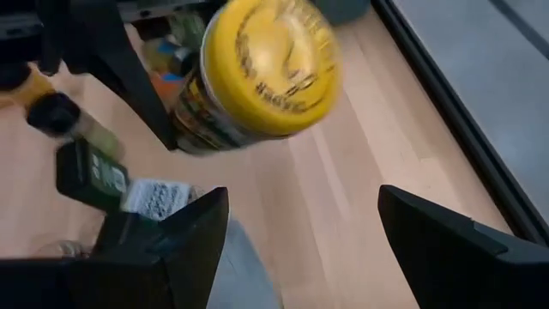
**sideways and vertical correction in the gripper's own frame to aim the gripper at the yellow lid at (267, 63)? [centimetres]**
1.3 centimetres to the left, then 5.1 centimetres up

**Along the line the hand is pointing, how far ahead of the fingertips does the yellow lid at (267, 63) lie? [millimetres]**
About 6 millimetres

